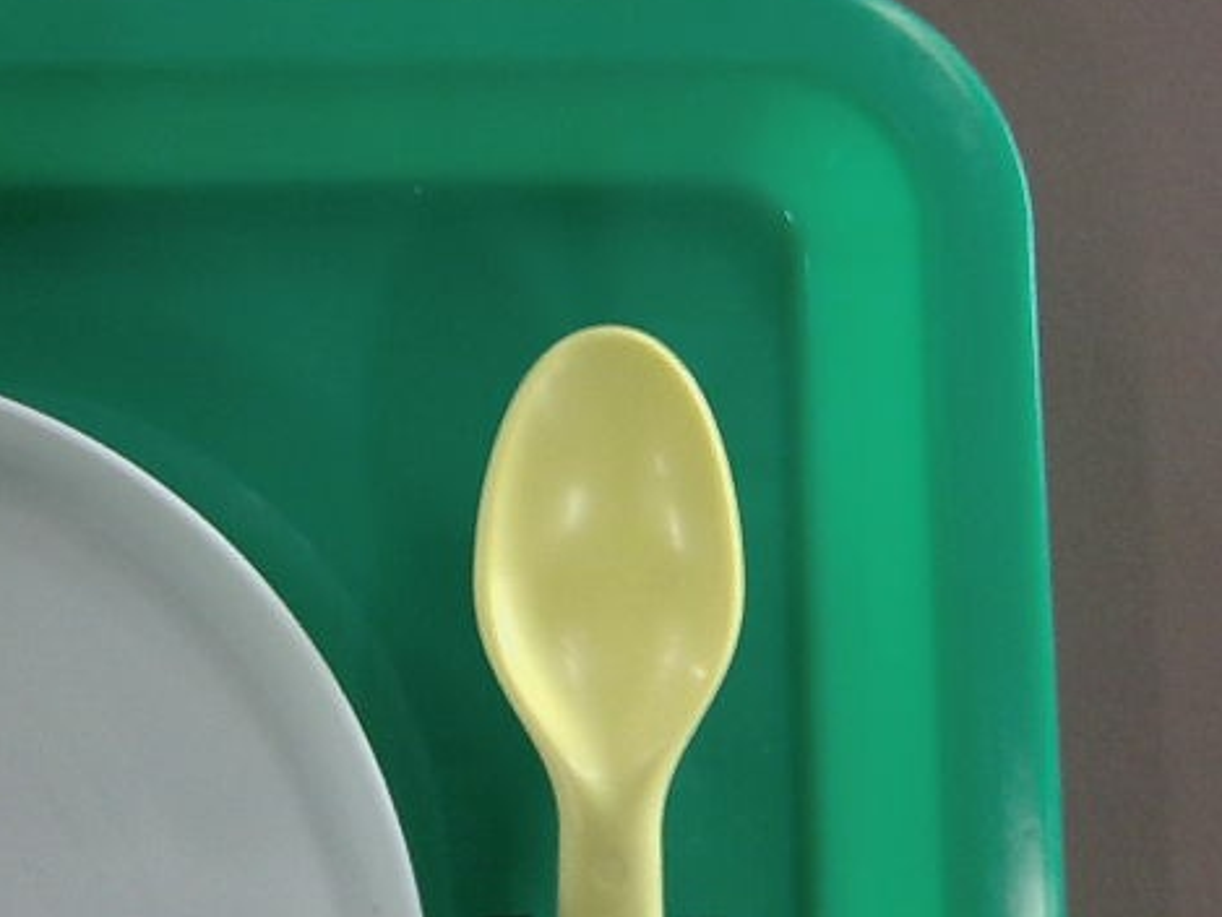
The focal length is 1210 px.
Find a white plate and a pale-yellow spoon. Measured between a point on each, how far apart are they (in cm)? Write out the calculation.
White plate: at (45, 728), depth ≈ 18.1 cm
Pale-yellow spoon: at (608, 571), depth ≈ 16.3 cm
Difference in the image plane ≈ 8.7 cm
Depth difference = 18.1 - 16.3 = 1.8 cm
Distance = √(difference in the image plane² + depth difference²) = √(8.7² + 1.8²) = 8.9 cm
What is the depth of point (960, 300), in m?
0.169
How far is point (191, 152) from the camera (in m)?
0.189
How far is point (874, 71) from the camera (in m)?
0.169
